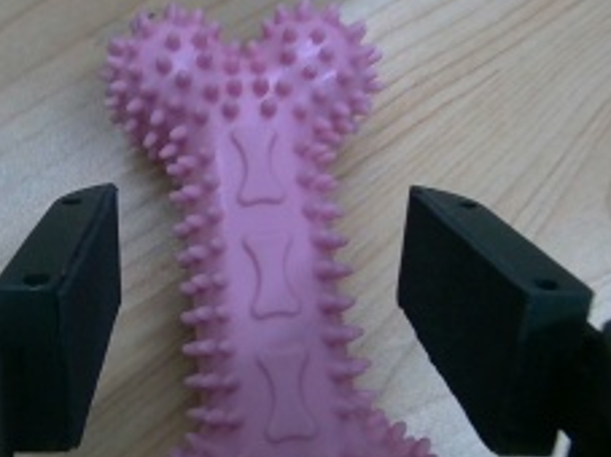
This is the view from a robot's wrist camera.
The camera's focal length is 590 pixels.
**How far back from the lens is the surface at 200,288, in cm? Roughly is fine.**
11 cm

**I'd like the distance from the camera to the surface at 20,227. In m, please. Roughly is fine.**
0.12 m

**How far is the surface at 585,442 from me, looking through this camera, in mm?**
74 mm

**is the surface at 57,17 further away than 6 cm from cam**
yes

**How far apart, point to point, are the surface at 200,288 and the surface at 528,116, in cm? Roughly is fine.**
10 cm

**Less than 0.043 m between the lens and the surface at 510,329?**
no

